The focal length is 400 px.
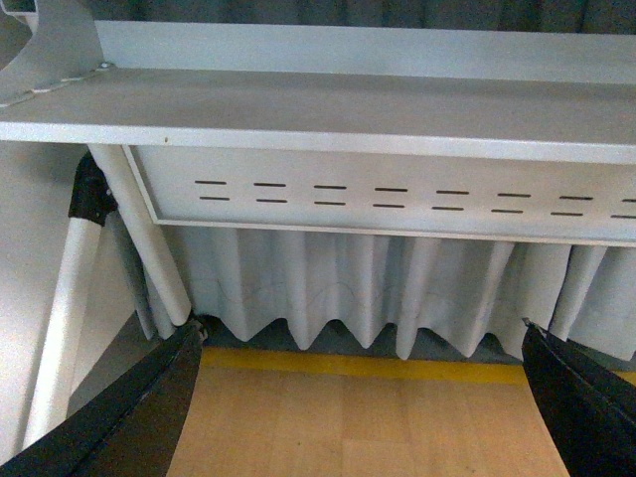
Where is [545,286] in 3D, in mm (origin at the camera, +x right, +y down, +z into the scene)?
(379, 71, 657)

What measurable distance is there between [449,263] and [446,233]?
17.7 cm

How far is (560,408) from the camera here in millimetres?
83

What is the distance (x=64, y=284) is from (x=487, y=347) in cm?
74.0

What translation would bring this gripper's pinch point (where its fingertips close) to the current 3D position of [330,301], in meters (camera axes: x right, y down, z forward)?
(0.017, 0.093, 0.695)

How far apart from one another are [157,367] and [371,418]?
2.303 ft

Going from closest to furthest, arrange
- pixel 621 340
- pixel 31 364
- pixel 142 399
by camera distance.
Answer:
pixel 142 399 < pixel 31 364 < pixel 621 340

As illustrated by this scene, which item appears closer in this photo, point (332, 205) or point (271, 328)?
point (332, 205)

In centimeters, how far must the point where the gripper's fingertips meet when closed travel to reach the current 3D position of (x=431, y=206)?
50.5

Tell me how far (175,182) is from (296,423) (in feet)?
1.503

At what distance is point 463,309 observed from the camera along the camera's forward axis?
0.764 m

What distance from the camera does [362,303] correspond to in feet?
2.484

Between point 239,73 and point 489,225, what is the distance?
1.372 feet

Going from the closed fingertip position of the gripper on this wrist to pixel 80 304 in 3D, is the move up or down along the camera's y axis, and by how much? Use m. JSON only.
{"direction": "down", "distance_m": 0.057}

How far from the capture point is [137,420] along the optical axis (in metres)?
0.072

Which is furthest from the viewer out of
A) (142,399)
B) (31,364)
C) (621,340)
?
(621,340)

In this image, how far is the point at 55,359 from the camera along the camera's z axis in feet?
1.560

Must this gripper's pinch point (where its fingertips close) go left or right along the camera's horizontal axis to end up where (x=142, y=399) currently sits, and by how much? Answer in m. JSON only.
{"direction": "left", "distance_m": 0.041}

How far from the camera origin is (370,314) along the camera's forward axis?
2.521 feet

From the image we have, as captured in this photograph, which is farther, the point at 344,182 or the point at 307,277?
the point at 307,277

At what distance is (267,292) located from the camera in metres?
0.810

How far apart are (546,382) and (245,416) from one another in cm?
70.1

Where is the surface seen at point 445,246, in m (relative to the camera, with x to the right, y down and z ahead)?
(0.238, 0.005, 0.737)

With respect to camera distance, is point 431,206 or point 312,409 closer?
point 431,206

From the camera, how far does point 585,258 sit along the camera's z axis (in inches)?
25.25

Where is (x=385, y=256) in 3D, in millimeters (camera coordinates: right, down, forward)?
(123, 23, 723)

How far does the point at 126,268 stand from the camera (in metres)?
0.716
